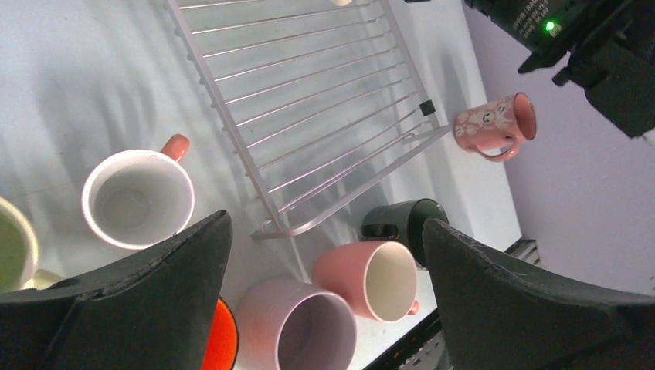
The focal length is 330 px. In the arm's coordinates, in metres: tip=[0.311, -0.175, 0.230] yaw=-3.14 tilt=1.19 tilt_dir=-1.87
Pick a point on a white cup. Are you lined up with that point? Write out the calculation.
White cup: at (139, 199)
Going straight down, the gripper lands at: (191, 242)
Error right in the picture ≈ -0.050 m
Error up in the picture ≈ 0.037 m
Picture right, in the arm's axes = (cos(yaw), sin(yaw)) = (cos(-3.14), sin(-3.14)) = (-1.000, -0.002)
Picture up, in the arm's axes = (-sin(yaw), cos(yaw)) = (0.002, -1.000)
Move = error right × picture right + error up × picture up = -0.050 × (-1.000, -0.002) + 0.037 × (0.002, -1.000) = (0.050, -0.037) m
Target = tip + move = (0.311, -0.175) + (0.050, -0.037) = (0.361, -0.212) m
Length of the move = √(0.050² + (-0.037)²) = 0.062 m
Lined up (within 0.02 m)? 0.062 ≥ 0.02, so no
